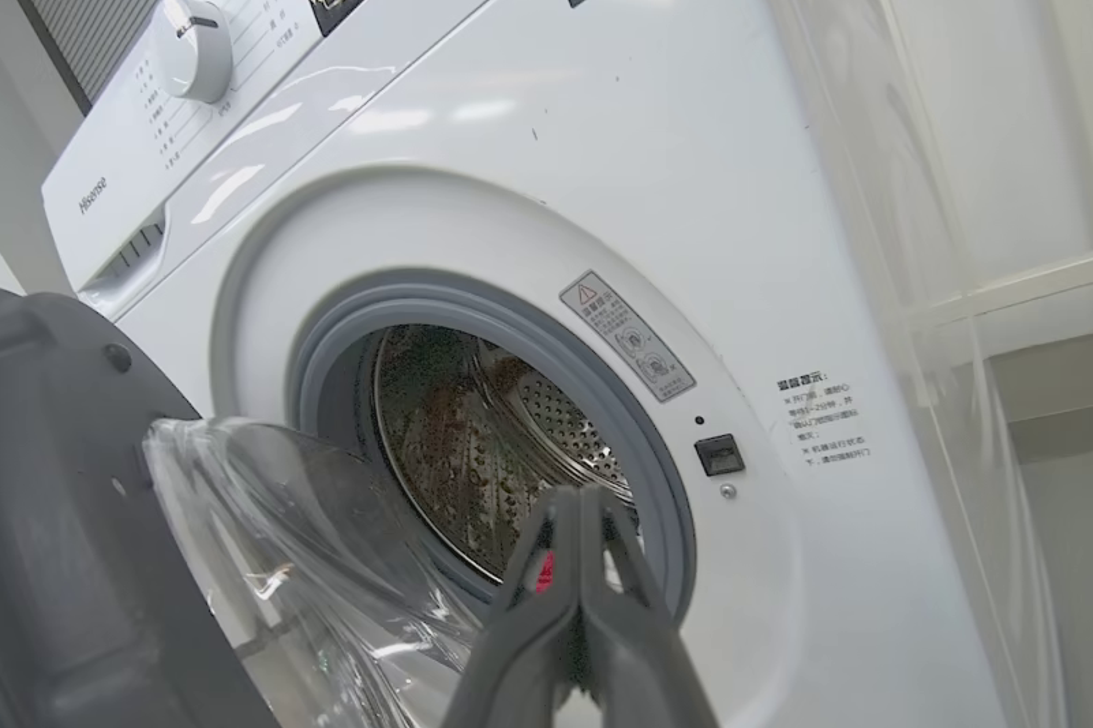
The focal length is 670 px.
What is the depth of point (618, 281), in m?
0.350
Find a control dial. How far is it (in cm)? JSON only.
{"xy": [193, 49], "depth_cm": 36.1}
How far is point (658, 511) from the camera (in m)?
0.408
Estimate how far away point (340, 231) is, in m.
0.415
